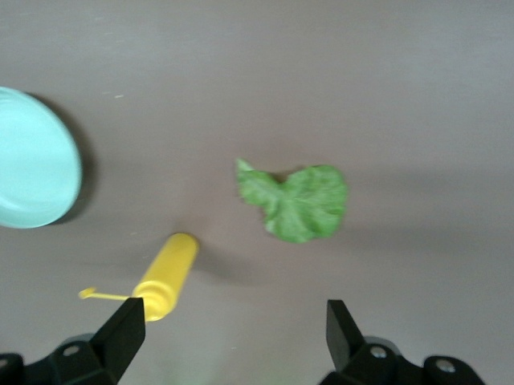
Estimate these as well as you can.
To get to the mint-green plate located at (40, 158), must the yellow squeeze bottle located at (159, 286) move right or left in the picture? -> left
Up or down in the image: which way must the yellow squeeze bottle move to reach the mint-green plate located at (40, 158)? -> up
